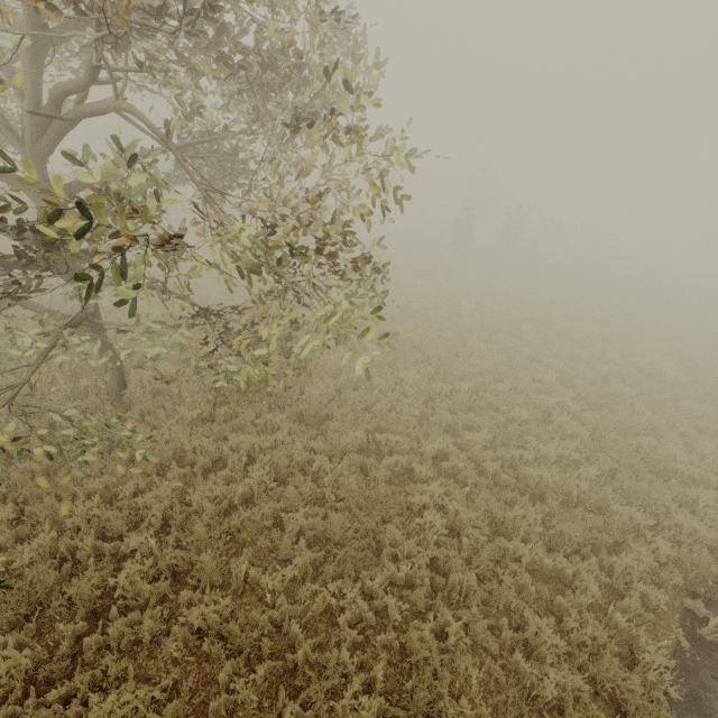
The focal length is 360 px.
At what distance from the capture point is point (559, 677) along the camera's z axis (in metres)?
4.37

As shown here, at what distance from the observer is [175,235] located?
2096 millimetres

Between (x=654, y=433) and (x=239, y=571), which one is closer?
(x=239, y=571)

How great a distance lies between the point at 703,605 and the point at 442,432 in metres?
5.07

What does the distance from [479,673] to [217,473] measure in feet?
16.6

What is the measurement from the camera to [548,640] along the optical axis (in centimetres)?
471

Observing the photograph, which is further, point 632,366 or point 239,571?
point 632,366

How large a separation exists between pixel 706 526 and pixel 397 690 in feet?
20.4

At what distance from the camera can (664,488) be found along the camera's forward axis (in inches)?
304

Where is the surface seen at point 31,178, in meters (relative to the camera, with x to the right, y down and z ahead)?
(-2.22, -1.22, 2.43)

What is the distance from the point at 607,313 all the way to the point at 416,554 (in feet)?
59.1

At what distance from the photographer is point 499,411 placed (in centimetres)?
972

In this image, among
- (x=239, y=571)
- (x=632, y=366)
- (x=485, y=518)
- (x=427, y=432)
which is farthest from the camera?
(x=632, y=366)

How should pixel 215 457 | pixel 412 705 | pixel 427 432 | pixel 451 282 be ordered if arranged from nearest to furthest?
1. pixel 412 705
2. pixel 215 457
3. pixel 427 432
4. pixel 451 282

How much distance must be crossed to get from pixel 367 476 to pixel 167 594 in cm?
386

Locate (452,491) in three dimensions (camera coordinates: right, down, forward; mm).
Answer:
(1833, 2601, 7023)

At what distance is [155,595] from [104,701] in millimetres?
1185

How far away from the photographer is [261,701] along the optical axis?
4.20 metres

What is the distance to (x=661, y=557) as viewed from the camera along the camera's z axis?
20.2 ft

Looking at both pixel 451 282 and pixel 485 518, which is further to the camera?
pixel 451 282

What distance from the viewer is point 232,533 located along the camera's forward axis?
6016 millimetres

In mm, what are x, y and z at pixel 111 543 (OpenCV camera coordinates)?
(-3690, 2753, 5355)

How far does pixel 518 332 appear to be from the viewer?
1465 cm
